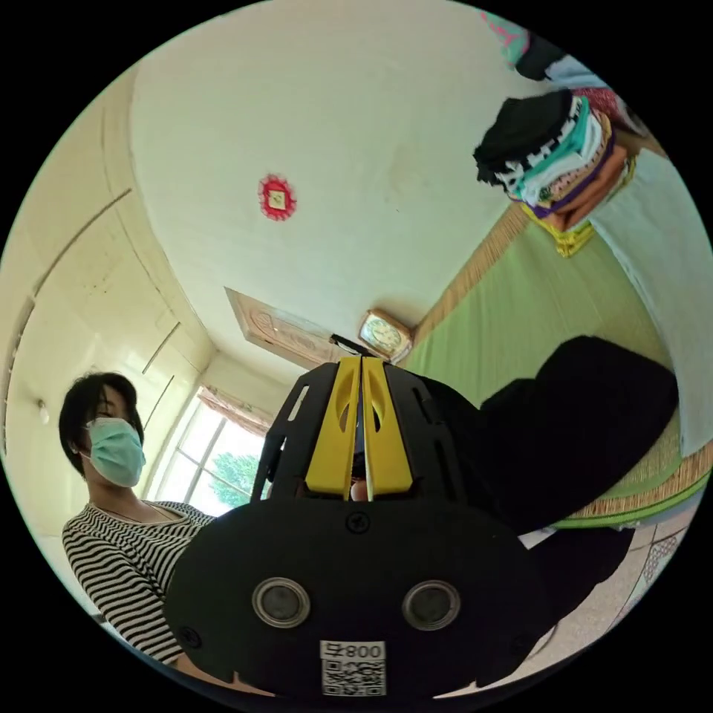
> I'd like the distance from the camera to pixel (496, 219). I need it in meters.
About 0.604 meters
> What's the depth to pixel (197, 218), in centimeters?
About 101.1 centimeters
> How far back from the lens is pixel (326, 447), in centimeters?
About 7.0 centimeters
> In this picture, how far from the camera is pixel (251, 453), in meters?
About 3.195 meters
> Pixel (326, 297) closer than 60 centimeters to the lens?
Nope
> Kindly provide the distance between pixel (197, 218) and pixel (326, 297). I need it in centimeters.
About 117.1 centimeters
